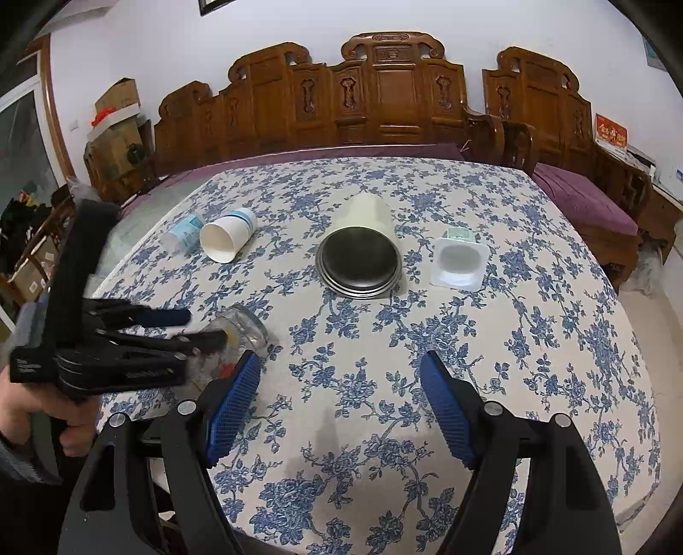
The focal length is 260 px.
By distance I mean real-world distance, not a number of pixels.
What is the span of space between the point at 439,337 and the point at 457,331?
21 mm

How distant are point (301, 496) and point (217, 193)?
71.3 cm

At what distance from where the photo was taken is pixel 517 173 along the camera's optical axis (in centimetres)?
55.8

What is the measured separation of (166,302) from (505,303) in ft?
1.522

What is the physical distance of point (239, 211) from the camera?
400mm

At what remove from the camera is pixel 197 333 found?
17.4cm

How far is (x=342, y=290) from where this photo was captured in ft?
0.979

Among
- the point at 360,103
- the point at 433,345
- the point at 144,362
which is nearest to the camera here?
the point at 144,362

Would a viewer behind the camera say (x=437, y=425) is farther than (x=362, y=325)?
No

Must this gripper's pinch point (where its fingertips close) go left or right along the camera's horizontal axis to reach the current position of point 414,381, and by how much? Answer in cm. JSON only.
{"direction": "right", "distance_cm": 6.6}

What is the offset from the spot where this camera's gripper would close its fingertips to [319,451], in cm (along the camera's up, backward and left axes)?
(-9.6, -5.5, 1.8)

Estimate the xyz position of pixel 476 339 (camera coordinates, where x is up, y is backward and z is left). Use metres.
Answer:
(-0.052, -0.239, -0.140)

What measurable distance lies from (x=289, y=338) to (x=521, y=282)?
0.297m

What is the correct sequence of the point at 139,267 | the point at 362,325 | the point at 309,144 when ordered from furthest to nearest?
the point at 309,144, the point at 139,267, the point at 362,325

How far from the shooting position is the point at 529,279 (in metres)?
0.284

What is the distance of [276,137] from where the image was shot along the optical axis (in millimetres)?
1289

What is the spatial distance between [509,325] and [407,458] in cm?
17.7

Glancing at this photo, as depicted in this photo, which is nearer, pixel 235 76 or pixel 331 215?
pixel 331 215

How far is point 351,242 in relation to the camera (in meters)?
0.286

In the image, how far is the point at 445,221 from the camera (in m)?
0.399

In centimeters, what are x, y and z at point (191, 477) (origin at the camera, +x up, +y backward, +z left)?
(-4.6, -4.3, 3.6)

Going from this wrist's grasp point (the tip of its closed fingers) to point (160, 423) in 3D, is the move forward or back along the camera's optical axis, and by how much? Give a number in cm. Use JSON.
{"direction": "back", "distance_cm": 6.9}

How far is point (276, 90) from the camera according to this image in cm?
113.9

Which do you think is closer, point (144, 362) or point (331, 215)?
point (144, 362)

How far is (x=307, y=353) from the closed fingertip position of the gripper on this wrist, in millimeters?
133

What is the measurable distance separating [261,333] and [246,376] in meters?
0.136

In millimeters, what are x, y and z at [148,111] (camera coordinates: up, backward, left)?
(1420, -1318, 1537)
